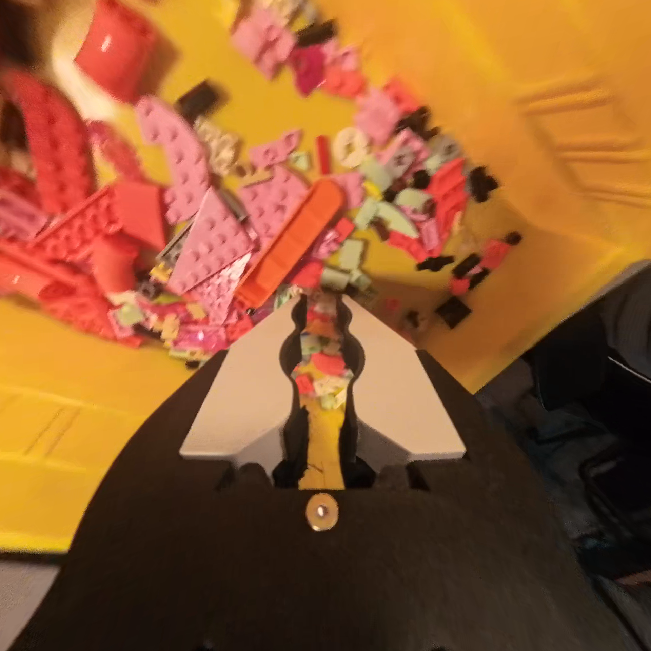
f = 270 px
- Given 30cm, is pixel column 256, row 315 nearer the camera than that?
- yes
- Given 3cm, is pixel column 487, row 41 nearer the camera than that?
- no
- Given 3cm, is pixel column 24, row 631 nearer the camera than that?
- no
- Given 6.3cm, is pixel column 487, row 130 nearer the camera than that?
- no
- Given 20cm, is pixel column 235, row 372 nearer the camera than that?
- yes
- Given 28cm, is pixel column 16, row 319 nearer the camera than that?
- yes
